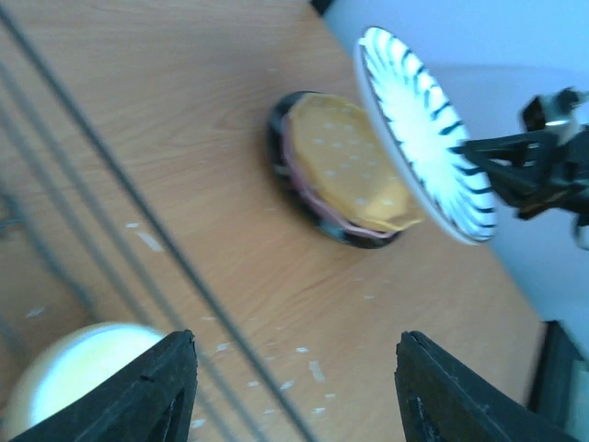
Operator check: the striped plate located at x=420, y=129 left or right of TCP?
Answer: right
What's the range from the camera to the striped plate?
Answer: 324 mm
